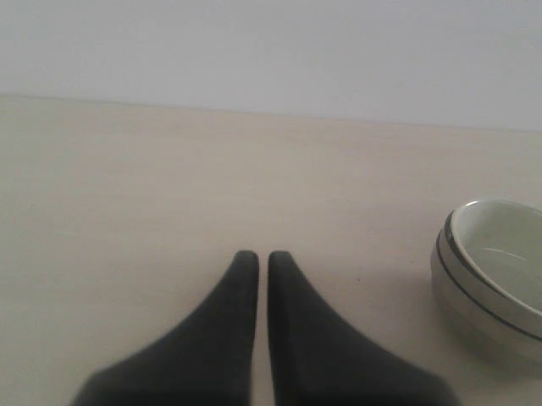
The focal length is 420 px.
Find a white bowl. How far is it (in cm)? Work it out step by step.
Location: (504, 249)
Edge pixels: (486, 200), (486, 355)
Span in the image = 355 − 200 = 155 px
True span ≈ 12.2 cm
Depth = focal length × true span ÷ span in the image = 420 × 12.2 ÷ 155 = 33.1 cm
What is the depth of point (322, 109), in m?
0.694
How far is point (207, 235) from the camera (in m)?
0.418
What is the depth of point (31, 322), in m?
0.316
